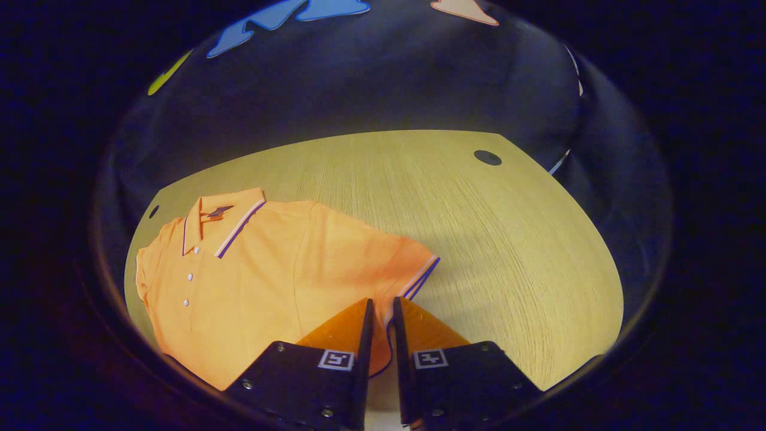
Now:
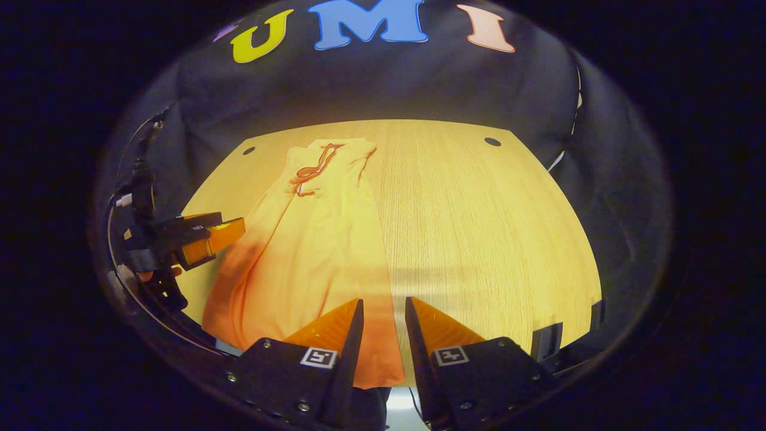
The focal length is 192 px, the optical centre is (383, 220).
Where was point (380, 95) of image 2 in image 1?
[295, 101]
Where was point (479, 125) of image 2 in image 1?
[457, 130]
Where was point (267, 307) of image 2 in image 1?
out of view
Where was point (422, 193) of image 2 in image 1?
hidden
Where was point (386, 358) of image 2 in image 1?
out of view
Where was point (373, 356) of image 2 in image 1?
out of view
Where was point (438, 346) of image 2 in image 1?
on the gripper
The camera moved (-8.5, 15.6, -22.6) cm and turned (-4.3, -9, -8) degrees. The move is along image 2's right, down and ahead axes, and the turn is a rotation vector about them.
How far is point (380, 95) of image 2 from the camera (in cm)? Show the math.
Match in image 1: (295, 101)
Lens distortion: too large to triangulate
Depth by eye ≈ 51.7 cm
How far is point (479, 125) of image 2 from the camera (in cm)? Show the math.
Match in image 1: (457, 130)
Lens distortion: too large to triangulate
Depth by eye ≈ 56.4 cm
